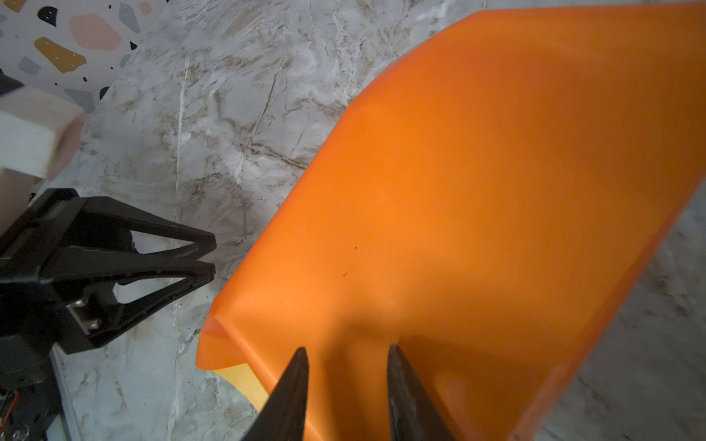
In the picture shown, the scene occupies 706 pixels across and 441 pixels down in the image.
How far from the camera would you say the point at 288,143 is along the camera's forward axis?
24.6cm

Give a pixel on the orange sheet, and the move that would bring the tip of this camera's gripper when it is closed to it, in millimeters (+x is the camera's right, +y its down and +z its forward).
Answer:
(478,191), offset (50, -60, 0)

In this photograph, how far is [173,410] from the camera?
8.48 inches

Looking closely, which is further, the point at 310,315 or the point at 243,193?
the point at 243,193

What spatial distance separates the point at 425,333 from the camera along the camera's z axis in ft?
0.293

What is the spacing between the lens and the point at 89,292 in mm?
144

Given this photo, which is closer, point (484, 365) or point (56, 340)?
point (484, 365)

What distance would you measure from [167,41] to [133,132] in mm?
150

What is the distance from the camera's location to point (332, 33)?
0.264m

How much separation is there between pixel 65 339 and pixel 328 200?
0.180m

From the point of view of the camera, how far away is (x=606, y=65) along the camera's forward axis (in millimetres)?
93

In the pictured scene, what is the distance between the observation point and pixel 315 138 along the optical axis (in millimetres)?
236

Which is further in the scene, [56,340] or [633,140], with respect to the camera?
[56,340]

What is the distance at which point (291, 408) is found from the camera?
67 mm

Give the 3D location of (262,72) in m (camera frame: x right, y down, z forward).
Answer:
(-0.100, -0.159, 0.288)

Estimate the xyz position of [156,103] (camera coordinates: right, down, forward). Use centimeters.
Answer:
(-27.4, -15.4, 35.3)

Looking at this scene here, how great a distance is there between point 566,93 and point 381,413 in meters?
0.129
